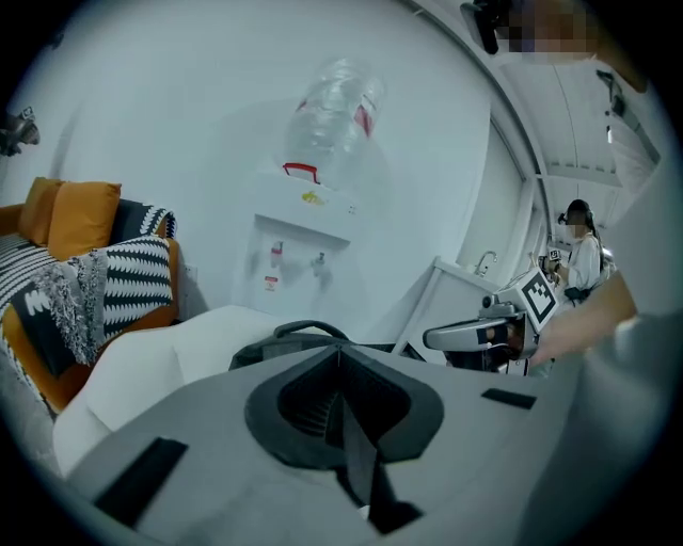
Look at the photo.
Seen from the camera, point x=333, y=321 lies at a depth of 0.90 m.
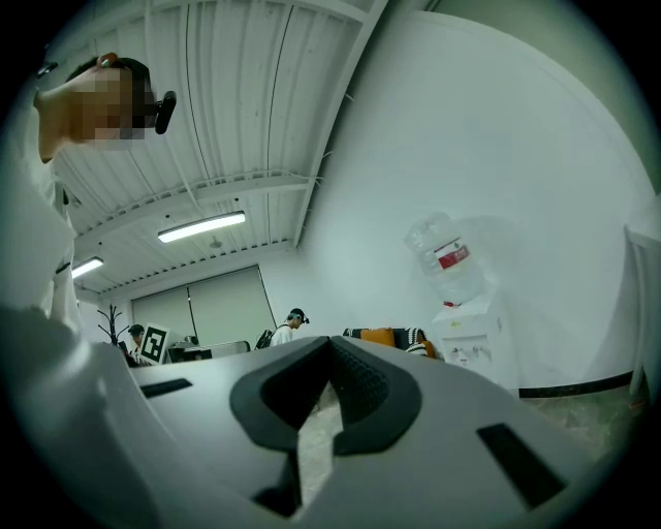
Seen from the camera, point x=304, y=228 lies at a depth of 3.06 m.
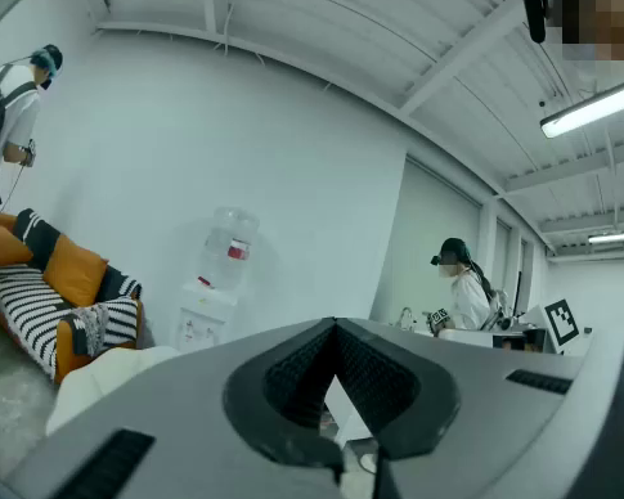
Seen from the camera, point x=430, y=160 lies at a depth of 1.75 m.
